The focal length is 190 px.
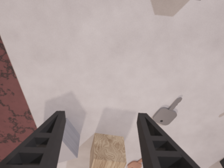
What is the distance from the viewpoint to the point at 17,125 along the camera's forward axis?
1264 millimetres

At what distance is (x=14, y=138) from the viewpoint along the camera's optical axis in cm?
133.4

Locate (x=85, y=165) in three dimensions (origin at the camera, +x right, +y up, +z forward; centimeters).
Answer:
(-4.6, -14.2, 33.8)

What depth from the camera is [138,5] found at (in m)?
0.192

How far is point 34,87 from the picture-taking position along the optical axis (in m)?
0.242

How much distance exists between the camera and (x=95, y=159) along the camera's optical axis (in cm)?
25.6

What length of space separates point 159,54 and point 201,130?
0.150m

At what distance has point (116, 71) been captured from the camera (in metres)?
0.233

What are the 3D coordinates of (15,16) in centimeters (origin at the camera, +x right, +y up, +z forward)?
(-9.7, 6.9, 19.2)

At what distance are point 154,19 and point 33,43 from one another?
13.1cm

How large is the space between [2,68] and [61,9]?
993 mm

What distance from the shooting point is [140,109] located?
27.0 centimetres

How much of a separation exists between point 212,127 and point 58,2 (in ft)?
0.878

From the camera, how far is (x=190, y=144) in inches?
12.37

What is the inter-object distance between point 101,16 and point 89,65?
0.058 meters

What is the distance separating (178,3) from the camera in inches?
7.62

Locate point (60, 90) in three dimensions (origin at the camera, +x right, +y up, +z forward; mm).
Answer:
(-66, -8, 246)
